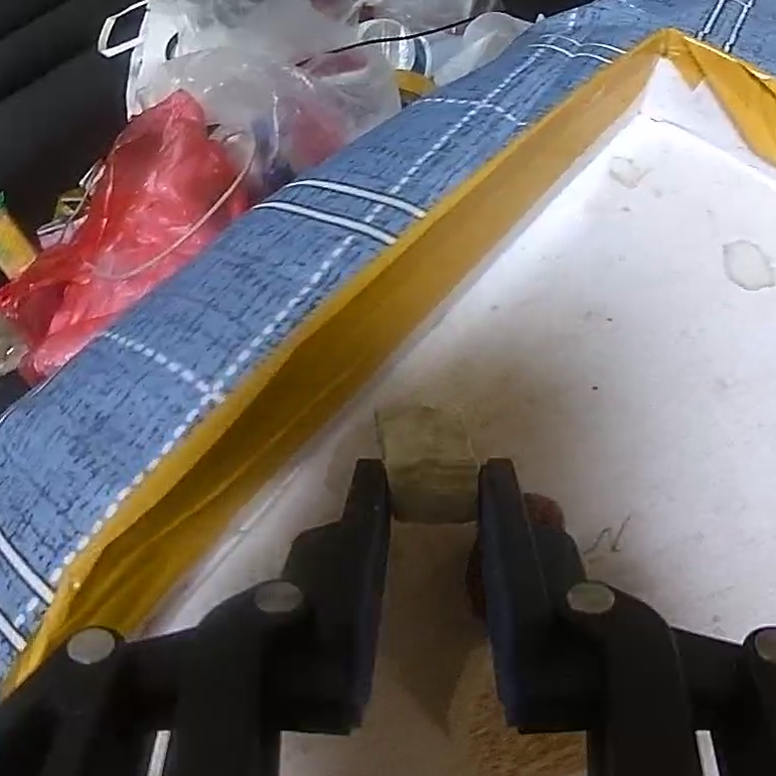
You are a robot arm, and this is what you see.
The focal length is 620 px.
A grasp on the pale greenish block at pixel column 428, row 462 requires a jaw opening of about 1.7 centimeters.
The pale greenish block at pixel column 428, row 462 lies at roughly 11.1 centimeters from the camera.
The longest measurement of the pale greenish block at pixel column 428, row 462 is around 2.4 centimeters.
